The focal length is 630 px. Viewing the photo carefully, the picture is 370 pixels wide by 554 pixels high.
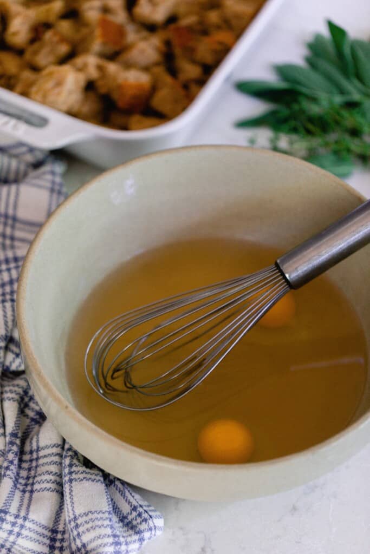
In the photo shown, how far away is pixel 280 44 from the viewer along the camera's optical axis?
100cm

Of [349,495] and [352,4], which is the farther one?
[352,4]

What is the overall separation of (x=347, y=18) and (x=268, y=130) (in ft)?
0.99

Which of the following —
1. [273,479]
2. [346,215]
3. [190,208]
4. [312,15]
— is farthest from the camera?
[312,15]

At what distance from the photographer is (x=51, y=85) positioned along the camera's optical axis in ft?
2.60

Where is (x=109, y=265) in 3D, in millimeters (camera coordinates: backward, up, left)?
(-650, 11, 78)

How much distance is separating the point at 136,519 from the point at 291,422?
0.15 m

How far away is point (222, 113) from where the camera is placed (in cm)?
90

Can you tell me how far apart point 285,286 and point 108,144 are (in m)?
0.32

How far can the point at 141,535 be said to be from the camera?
0.49 meters

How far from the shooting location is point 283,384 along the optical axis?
0.57m

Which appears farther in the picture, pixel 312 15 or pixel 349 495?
pixel 312 15

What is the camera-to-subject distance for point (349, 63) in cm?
87

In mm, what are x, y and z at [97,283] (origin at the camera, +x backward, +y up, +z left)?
(-637, -7, 88)

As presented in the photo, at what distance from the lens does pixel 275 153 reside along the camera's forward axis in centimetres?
60

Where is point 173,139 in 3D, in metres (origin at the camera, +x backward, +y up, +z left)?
(-0.76, 0.17, 0.01)

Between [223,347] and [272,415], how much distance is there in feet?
0.24

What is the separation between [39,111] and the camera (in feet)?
2.45

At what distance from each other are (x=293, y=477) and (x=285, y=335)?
211 mm

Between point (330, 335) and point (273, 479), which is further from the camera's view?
point (330, 335)

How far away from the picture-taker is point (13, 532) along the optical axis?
493 millimetres

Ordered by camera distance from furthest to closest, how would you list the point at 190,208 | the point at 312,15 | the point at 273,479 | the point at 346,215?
the point at 312,15 → the point at 190,208 → the point at 346,215 → the point at 273,479

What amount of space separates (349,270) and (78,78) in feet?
1.44
